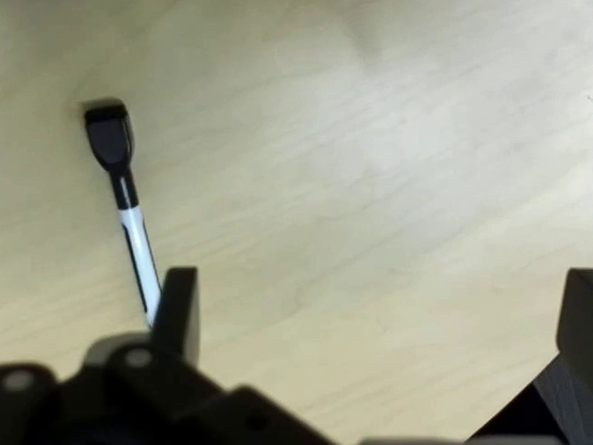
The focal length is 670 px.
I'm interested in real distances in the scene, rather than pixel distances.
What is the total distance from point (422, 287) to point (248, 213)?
0.313 ft

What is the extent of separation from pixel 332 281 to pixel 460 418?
0.114 meters

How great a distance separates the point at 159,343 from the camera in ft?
0.397

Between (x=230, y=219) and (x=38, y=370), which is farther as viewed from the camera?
(x=230, y=219)

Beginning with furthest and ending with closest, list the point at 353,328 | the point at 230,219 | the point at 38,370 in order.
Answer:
the point at 353,328
the point at 230,219
the point at 38,370

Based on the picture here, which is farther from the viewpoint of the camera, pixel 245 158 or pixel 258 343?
pixel 258 343

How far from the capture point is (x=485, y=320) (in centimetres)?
35.1

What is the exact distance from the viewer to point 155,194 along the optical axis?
1.022ft

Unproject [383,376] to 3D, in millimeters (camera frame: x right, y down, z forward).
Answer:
(46, 82, 362)

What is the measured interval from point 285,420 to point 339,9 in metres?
0.224

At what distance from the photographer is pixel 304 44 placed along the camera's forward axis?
0.944 feet

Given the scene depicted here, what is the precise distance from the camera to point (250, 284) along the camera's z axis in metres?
0.334

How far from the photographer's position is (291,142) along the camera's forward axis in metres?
0.305

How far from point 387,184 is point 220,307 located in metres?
0.104

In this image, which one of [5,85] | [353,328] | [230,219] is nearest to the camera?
[5,85]

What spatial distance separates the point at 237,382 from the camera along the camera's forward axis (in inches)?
14.10

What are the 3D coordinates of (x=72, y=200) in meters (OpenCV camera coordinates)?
(-0.106, -0.011, 0.310)

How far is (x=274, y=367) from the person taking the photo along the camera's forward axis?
1.166ft

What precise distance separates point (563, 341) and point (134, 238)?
0.668 feet

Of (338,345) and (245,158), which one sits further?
(338,345)

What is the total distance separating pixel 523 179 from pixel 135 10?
190 millimetres

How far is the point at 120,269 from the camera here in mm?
326

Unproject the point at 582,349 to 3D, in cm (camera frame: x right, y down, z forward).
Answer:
(6.3, 2.8, 15.4)
